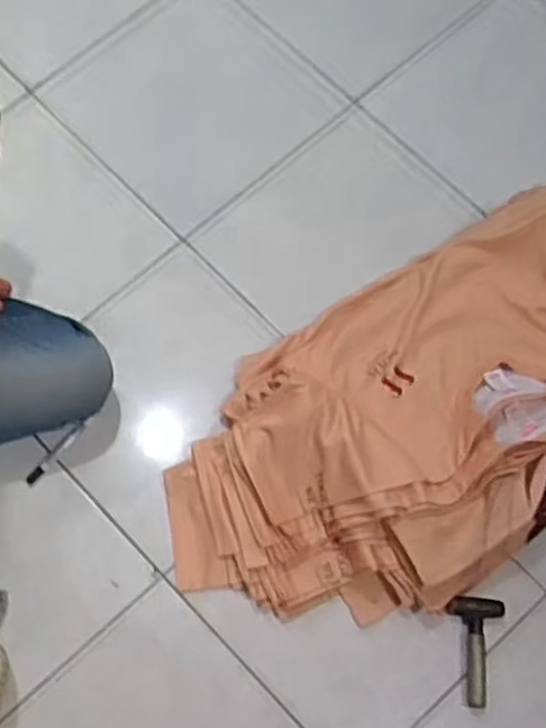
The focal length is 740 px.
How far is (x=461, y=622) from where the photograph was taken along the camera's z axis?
100.2cm

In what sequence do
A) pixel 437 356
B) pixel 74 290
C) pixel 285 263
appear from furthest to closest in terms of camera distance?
1. pixel 285 263
2. pixel 74 290
3. pixel 437 356

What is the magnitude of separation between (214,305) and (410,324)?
299 millimetres

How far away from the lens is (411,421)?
1058 millimetres

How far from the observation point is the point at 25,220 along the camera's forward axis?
1.265 m

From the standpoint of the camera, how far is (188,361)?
3.926ft

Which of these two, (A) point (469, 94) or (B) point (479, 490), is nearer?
(B) point (479, 490)

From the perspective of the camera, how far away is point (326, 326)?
45.28 inches

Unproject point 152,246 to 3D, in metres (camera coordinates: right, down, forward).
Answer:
(-0.196, -0.176, 1.253)

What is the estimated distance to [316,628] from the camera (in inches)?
39.41

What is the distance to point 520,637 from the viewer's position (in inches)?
41.50

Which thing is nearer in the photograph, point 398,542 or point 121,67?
point 398,542

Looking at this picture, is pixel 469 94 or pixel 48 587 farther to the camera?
pixel 469 94

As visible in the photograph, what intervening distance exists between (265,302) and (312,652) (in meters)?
0.641

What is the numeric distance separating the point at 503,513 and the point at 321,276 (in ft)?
1.825

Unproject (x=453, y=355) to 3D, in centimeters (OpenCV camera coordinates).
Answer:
(24.8, 0.0, 110.5)

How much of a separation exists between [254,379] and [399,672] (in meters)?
0.470

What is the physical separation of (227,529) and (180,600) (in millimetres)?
120

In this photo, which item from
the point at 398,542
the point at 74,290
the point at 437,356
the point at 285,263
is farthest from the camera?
the point at 285,263

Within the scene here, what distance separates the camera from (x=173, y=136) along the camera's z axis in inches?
53.49

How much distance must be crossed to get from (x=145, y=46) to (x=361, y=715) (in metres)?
1.137

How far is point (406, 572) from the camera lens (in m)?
0.987

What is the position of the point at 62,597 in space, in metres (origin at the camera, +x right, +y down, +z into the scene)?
(-0.300, 0.331, 1.000)
